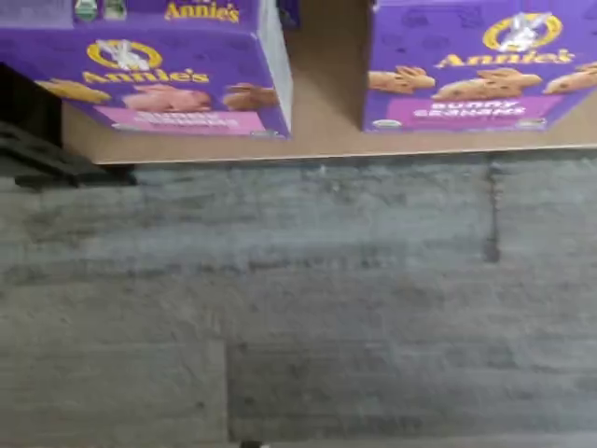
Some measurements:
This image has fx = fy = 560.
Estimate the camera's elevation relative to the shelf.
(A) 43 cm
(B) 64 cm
(A) 43 cm

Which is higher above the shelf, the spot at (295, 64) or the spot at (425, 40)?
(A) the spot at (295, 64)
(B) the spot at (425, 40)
(B) the spot at (425, 40)

